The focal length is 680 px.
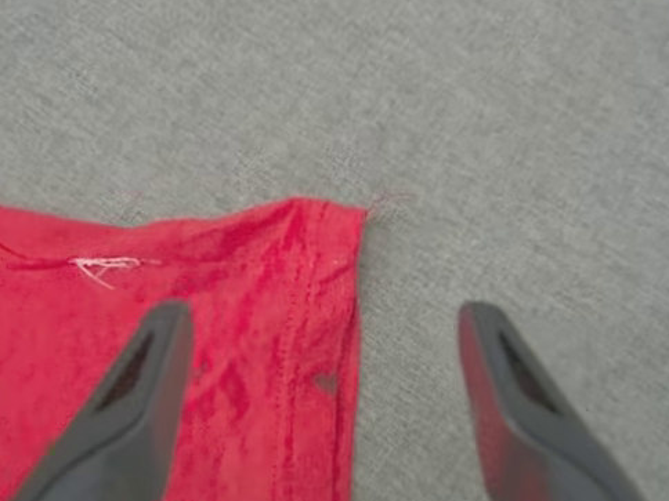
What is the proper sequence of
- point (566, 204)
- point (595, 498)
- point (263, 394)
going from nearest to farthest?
point (595, 498)
point (263, 394)
point (566, 204)

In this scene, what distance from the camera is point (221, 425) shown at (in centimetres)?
19.7

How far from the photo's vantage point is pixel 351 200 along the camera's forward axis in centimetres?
21.8

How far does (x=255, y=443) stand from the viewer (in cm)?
19.7

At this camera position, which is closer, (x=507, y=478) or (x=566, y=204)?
(x=507, y=478)

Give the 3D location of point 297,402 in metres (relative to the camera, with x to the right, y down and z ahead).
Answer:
(-0.011, 0.045, 0.200)

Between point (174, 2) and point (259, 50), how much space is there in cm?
3.4

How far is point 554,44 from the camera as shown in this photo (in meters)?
0.241

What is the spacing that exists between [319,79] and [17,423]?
0.474ft

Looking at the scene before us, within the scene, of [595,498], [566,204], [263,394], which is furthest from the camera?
[566,204]

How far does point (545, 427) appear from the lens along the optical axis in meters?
0.081

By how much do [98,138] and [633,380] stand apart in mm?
186

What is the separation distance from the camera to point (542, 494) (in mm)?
76

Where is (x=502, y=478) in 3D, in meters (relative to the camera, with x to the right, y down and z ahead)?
(0.022, 0.030, 0.087)

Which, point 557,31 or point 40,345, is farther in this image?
point 557,31

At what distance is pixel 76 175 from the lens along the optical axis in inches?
8.49

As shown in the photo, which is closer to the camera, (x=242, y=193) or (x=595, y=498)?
(x=595, y=498)

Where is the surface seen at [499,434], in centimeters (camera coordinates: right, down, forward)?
(2.1, 2.3, 8.6)

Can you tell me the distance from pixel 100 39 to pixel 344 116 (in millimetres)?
87

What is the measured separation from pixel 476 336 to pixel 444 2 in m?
0.176

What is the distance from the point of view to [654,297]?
0.714ft

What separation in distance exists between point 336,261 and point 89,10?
12.2cm

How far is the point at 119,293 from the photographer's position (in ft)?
0.671
